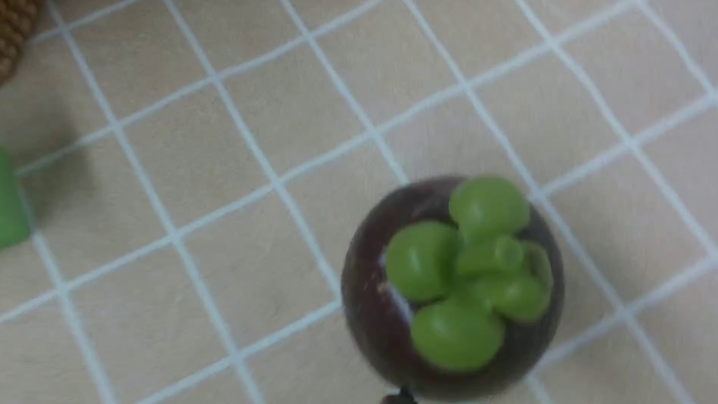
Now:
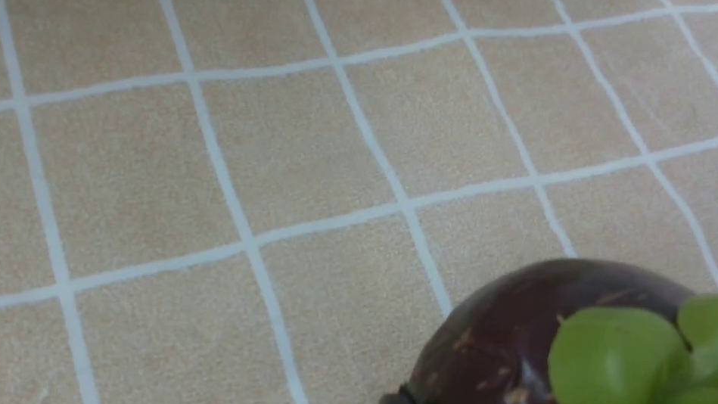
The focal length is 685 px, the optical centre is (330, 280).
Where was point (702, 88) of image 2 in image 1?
out of view
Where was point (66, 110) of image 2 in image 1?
[143, 123]
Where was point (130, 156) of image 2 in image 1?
[189, 143]
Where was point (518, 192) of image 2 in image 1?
[454, 99]
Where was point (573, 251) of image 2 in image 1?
[498, 131]
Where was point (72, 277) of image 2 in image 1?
[176, 228]
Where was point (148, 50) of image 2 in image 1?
[182, 67]
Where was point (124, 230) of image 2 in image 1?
[198, 192]
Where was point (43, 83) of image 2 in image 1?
[125, 109]
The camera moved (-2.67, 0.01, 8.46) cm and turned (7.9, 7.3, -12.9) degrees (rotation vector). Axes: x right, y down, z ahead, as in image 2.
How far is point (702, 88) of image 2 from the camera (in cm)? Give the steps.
In image 1: out of view, so can't triangulate
Depth by eye: about 21.6 cm
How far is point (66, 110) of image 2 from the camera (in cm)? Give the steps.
In image 1: (143, 123)
Lens distortion: small
Without the rotation = (143, 123) rotated by (-7.9, -7.3, 12.9) degrees = (83, 167)
Parallax in y = 167 - 110 = 57 px
Pixels from centre = 167 - 280 = -113 px
Depth = (focal length * move down - pixels from centre * move ahead) / parallax = (685 * 0.01 - (-113) * 8.46) / 57 = (6.85 - (-955.98)) / 57 = 962.83 / 57 = 16.9 cm
